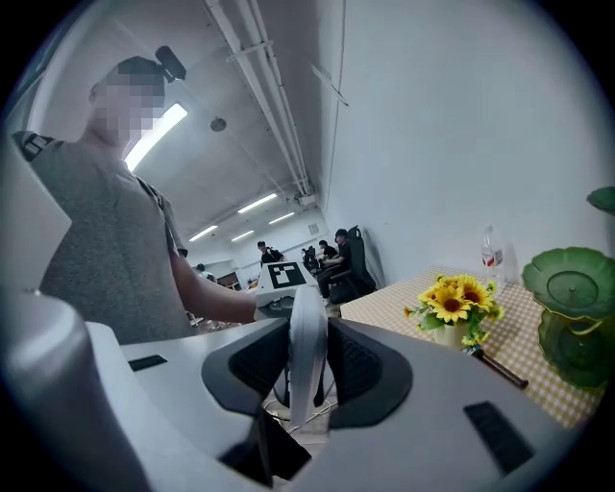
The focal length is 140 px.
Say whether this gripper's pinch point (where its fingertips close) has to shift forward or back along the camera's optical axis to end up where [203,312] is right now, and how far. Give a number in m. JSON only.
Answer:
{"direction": "forward", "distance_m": 0.177}

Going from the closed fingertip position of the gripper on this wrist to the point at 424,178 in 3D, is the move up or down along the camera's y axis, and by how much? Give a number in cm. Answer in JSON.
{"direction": "up", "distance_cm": 38.6}

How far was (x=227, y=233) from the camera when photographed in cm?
534.8

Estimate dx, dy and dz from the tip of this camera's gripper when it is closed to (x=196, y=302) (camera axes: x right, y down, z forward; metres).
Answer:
(-0.252, 0.074, 0.171)

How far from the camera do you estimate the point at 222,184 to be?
3.363m

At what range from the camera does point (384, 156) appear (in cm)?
77.4

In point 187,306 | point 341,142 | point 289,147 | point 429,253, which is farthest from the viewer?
point 289,147

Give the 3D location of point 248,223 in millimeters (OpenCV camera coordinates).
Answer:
(-2341, -957, 5426)

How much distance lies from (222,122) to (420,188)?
6.762 ft

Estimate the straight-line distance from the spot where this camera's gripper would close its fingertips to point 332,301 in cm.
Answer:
178.0

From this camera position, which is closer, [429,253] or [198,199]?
[429,253]

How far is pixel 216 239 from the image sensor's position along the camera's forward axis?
5.280 meters

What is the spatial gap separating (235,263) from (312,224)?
3.316 m

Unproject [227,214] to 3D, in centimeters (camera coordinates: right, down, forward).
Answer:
(-284.4, -116.4, 467.1)

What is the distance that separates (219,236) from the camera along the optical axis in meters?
5.272

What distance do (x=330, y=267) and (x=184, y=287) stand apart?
2.332m

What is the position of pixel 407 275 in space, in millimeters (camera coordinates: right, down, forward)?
(843, 233, 1077)

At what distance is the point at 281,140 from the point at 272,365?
97.65 inches

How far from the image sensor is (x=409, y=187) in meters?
0.690

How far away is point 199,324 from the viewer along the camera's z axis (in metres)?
3.971

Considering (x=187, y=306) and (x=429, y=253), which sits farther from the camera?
(x=429, y=253)

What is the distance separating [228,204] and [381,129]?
475.8 cm

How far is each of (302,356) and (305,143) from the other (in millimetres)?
3693

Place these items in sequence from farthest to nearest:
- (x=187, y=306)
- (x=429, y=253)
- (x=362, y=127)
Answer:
(x=362, y=127) → (x=429, y=253) → (x=187, y=306)

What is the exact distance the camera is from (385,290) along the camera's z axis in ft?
2.276

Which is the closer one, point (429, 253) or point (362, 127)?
point (429, 253)

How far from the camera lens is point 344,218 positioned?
2.730m
